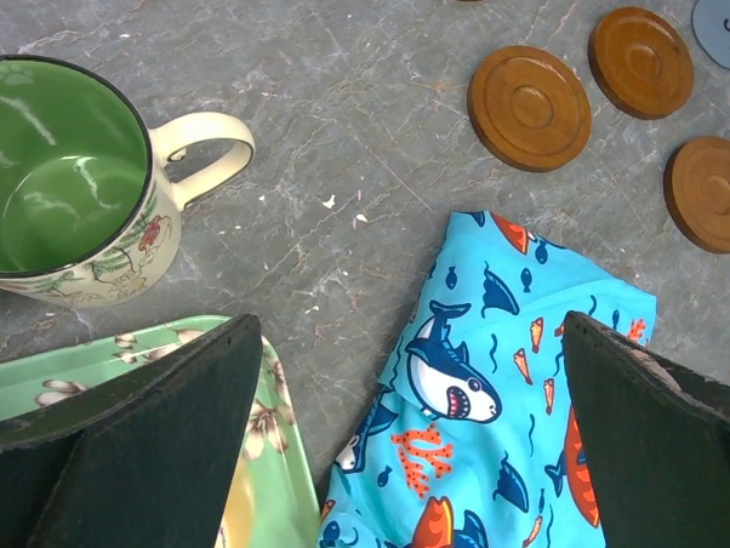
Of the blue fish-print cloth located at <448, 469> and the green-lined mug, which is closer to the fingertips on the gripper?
the blue fish-print cloth

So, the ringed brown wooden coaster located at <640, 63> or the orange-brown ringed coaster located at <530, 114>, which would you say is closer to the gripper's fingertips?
the orange-brown ringed coaster

